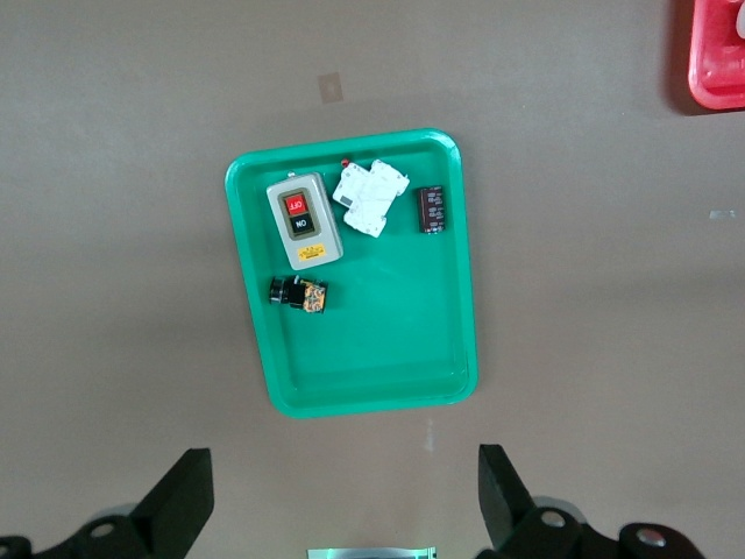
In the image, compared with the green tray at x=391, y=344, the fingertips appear lower.
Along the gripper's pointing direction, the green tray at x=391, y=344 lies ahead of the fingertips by 0.411 metres.
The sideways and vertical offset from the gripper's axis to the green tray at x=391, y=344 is 0.029 metres right and 0.050 metres down.
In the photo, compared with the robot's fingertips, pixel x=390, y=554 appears lower.
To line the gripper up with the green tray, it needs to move 0.029 metres right.
